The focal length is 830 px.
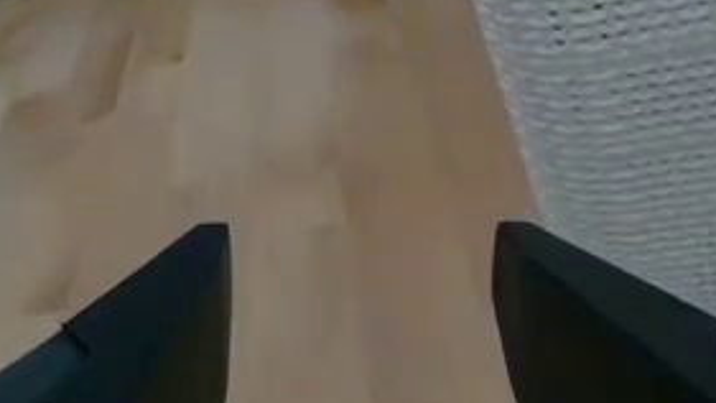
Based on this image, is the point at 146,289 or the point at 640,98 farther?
the point at 640,98

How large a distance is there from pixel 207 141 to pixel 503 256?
0.344 meters

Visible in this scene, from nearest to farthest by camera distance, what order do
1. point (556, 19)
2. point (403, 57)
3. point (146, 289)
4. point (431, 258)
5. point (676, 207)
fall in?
point (146, 289)
point (556, 19)
point (676, 207)
point (431, 258)
point (403, 57)

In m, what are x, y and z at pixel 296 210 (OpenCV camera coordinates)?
(-0.028, 0.003, 0.373)

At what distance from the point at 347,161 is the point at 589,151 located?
0.651 ft

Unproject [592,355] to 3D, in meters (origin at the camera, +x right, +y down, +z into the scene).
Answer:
(0.022, 0.014, 0.082)

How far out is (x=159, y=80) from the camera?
0.499 m

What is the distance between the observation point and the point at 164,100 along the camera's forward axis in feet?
1.568

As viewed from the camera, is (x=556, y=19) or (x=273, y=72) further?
(x=273, y=72)

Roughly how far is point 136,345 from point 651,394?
0.043 m

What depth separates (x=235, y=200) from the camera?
1.278ft

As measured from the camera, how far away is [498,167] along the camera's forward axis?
35.8 centimetres

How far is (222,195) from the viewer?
0.395 metres

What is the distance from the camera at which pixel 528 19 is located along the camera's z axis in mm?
174

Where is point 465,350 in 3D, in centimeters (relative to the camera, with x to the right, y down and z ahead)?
(3.6, 5.0, 29.5)

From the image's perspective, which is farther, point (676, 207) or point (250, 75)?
point (250, 75)

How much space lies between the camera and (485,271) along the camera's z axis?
0.318 meters

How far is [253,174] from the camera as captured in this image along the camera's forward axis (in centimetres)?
40.1

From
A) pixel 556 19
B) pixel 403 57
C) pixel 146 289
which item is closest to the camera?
pixel 146 289

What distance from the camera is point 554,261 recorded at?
93 millimetres

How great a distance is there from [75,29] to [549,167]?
0.482 meters

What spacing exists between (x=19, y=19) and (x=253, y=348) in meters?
0.452

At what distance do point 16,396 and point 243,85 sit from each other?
0.416 meters
